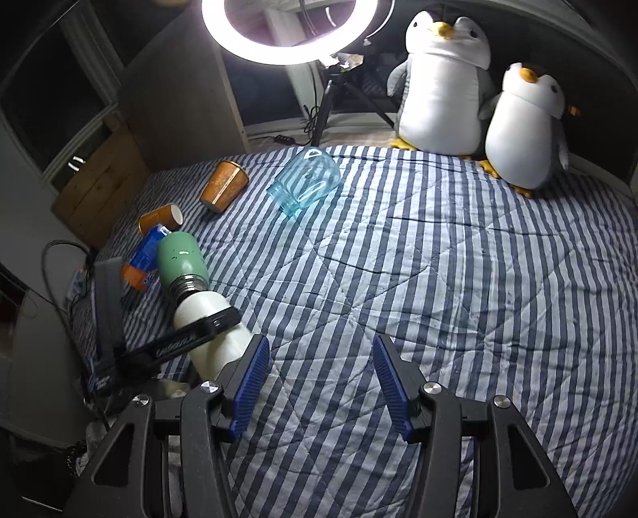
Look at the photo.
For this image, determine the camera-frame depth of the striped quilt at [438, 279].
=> about 25.7 cm
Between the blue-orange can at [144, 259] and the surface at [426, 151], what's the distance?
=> about 55.8 cm
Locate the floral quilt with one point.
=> not in view
